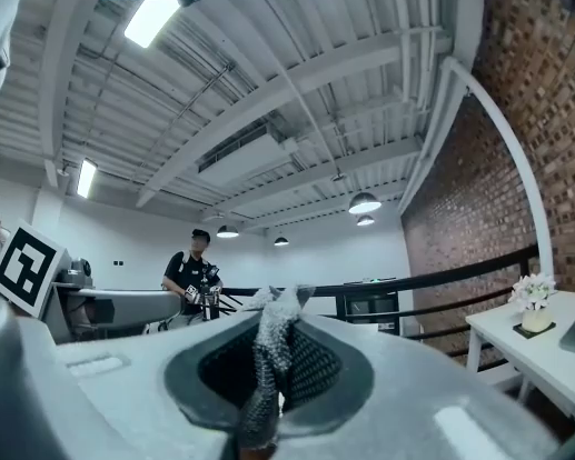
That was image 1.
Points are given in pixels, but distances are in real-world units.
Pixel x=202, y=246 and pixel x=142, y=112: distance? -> approx. 185 centimeters
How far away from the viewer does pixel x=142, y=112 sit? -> approx. 136 centimeters
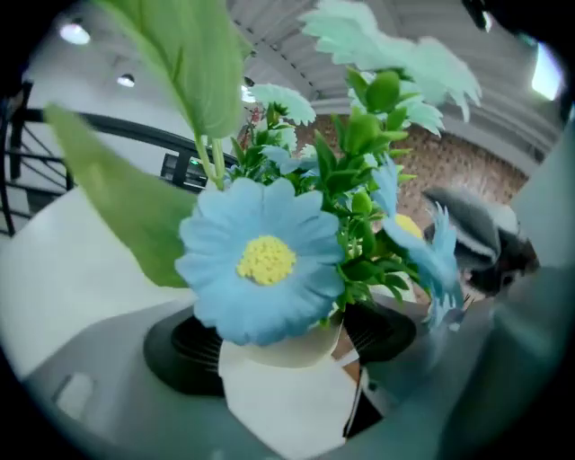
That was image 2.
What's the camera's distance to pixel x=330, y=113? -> approx. 183 centimeters
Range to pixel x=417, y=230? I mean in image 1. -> approx. 380 centimeters
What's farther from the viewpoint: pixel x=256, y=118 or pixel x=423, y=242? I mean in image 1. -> pixel x=423, y=242
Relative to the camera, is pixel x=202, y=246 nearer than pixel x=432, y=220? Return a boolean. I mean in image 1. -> true
